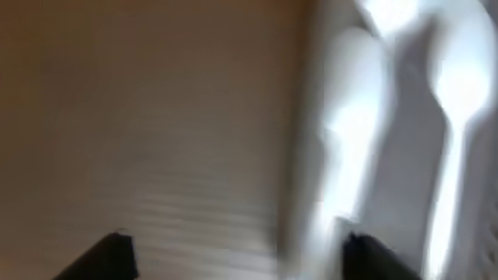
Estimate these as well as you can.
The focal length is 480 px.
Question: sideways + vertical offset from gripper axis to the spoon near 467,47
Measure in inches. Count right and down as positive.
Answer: 5.1, 0.9

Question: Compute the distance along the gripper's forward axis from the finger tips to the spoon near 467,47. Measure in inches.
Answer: 7.0

